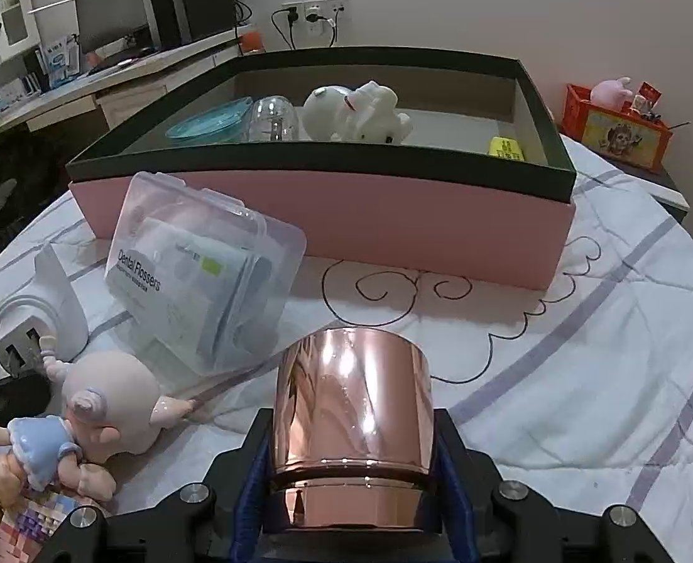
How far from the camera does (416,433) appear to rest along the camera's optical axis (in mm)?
87

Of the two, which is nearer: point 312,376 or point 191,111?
point 312,376

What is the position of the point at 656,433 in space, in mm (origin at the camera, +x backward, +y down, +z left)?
(-100, 52, -114)

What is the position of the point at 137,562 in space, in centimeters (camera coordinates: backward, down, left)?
(-5.6, 5.7, 4.4)

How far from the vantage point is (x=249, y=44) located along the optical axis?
113.4 cm

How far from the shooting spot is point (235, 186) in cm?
16.8

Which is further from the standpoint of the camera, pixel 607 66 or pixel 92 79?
pixel 92 79

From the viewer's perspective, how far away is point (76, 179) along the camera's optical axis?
0.643 feet

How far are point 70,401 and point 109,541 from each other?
0.187ft

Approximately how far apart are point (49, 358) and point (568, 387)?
0.642ft

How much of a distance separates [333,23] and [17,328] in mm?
1347

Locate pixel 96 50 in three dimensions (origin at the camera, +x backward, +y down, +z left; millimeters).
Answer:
(-1327, -1151, 1185)

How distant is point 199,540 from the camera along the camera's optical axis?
6.0cm

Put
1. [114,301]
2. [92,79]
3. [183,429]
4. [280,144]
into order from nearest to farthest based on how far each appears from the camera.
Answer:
1. [183,429]
2. [280,144]
3. [114,301]
4. [92,79]

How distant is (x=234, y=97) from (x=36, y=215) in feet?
5.452

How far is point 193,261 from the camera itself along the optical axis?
13.1cm

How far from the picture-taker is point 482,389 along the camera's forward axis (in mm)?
125

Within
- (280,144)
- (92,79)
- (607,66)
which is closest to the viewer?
(280,144)

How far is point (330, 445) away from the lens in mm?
82

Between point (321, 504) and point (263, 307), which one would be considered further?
point (263, 307)

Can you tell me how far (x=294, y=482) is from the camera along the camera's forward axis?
80 mm

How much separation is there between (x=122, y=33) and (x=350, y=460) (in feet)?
5.769

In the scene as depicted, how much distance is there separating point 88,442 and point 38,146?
2028 mm
